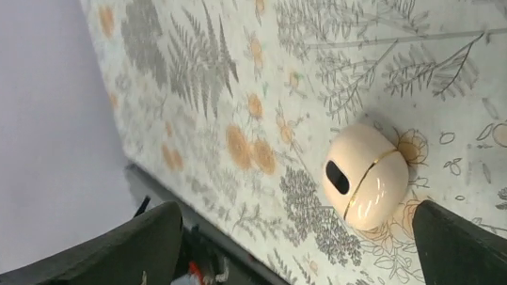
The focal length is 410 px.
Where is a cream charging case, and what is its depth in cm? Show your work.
Location: (366, 170)
Edge pixels: (331, 145), (394, 208)
Apparent size = √((394 − 331)² + (208 − 145)²) = 89 px
Actual size ≈ 4.4 cm
Distance = focal length × actual size / apparent size = 410 × 4.4 / 89 = 20.3 cm
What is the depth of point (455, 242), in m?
0.11
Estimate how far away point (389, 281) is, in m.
0.24
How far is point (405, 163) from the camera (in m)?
0.19
